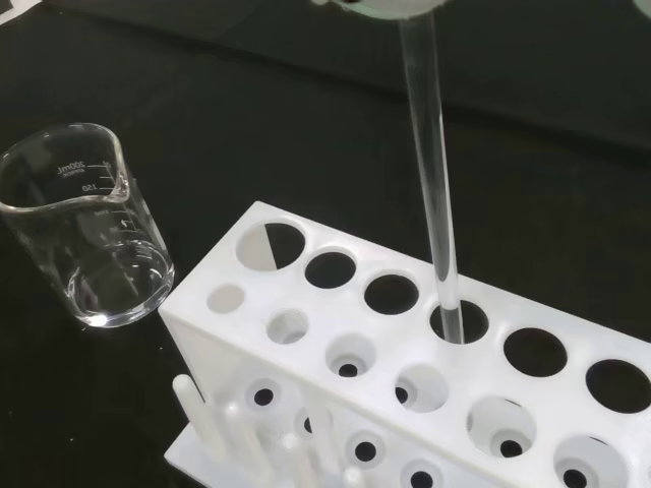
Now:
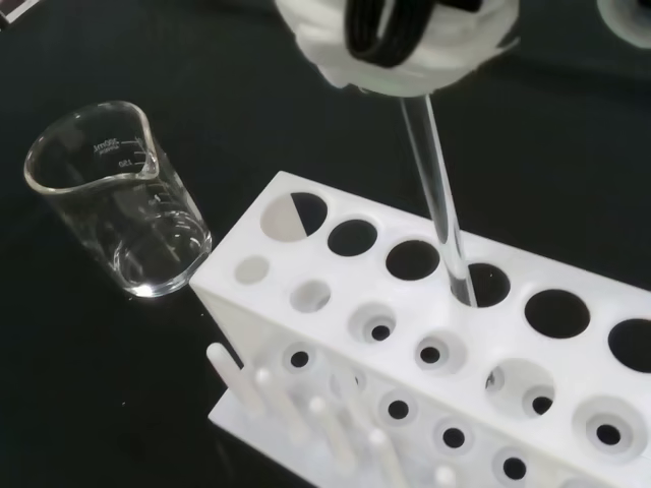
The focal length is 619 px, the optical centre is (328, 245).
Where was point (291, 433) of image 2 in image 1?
[253, 474]
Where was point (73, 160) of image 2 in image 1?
[36, 180]
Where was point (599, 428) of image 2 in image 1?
[566, 473]
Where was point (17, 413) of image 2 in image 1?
out of view
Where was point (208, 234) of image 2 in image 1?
[170, 266]
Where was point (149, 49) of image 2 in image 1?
[115, 79]
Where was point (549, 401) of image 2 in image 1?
[519, 443]
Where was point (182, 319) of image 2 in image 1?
[139, 352]
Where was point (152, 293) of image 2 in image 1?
[107, 323]
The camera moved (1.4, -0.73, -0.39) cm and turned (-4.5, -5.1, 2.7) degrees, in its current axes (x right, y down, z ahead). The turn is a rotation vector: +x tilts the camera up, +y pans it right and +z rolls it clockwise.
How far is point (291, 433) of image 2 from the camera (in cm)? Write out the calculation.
In image 1: (253, 474)
Lens distortion: small
Corrected for the turn = (253, 474) rotated by (4.5, 5.1, -2.7) degrees = (319, 421)
Parallax in x = 319 − 291 = 28 px
Pixels from centre = 319 − 328 = -9 px
Depth = (focal length × move right − pixels from centre × move ahead) ÷ parallax = (619 × 1.4 − (-9) × (-0.39)) ÷ 28 = (866.6 − 3.51) ÷ 28 = 863.09 ÷ 28 = 30.8 cm
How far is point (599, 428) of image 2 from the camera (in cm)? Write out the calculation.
In image 1: (566, 473)
Lens distortion: small
Corrected for the turn = (566, 473) rotated by (4.5, 5.1, -2.7) degrees = (634, 414)
Parallax in x = 634 − 599 = 35 px
Pixels from centre = 634 − 328 = 306 px
Depth = (focal length × move right − pixels from centre × move ahead) ÷ parallax = (619 × 1.4 − 306 × (-0.39)) ÷ 35 = (866.6 − (-119.34)) ÷ 35 = 985.94 ÷ 35 = 28.2 cm
